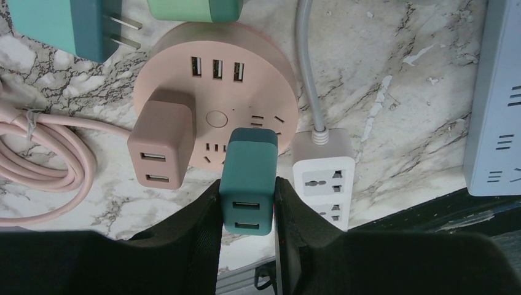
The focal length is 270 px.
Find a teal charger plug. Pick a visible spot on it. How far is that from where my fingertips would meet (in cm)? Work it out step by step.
Where the fingertips would meet: at (249, 184), depth ≈ 14.9 cm
Teal charger plug: at (246, 187), depth ≈ 12.0 cm
Ahead = object depth − fingertip depth = 12.0 − 14.9 = -2.9 cm
Right of the fingertips ≈ 0.0 cm
Down from the fingertips ≈ -0.2 cm
Distance = √(ahead² + right² + down²) = √((-2.9)² + 0.0² + (-0.2)²) = 2.9 cm
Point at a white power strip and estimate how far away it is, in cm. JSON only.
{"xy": [493, 153], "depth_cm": 19.3}
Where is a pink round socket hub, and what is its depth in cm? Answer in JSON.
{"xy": [215, 61], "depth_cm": 15.1}
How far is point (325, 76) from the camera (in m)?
0.184
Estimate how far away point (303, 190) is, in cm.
22.9
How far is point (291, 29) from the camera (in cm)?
16.2
